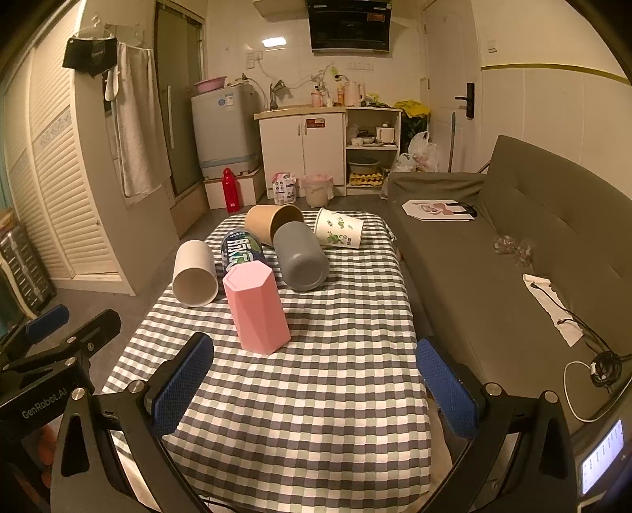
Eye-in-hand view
Q1. To stretch a string straight from the camera to one object, which needs the shorter string, the pink hexagonal cup at (x=251, y=289) or the grey cup at (x=303, y=264)?
(a) the pink hexagonal cup
(b) the grey cup
A1. a

Q2. Suppose the grey cup at (x=303, y=264) and the white cup at (x=196, y=285) swapped positions. From the camera's view, which side of the white cup at (x=196, y=285) would the grey cup at (x=303, y=264) sit on, right or left?
(a) left
(b) right
A2. a

Q3. Using a camera frame where z increases straight out from the lens, is the z value of the pink hexagonal cup at (x=251, y=289) smaller than that of the white cup at (x=196, y=285)?
(a) no
(b) yes
A3. b

Q4. To crop this photo so the grey cup at (x=303, y=264) stays in but the white cup at (x=196, y=285) is cut off, which side should I trim from, right or left?
(a) right
(b) left
A4. b

